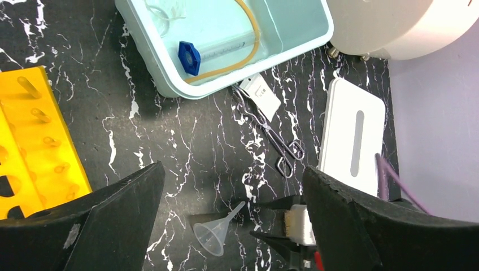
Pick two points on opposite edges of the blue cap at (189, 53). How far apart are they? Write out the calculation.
True size ~ 5.4 cm
Edge pixels: (189, 42), (189, 74)
Size in the image = 74 - 42 = 32 px
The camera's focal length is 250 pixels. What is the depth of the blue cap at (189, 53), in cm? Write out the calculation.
Distance from the camera = focal length * true size / size in the image = 250 * 5.4 / 32 = 42.2 cm
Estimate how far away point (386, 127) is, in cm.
70.3
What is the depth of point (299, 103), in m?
0.540
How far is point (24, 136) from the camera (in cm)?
29.7
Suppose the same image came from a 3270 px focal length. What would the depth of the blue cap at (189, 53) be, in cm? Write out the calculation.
Distance from the camera = focal length * true size / size in the image = 3270 * 5.4 / 32 = 551.8 cm
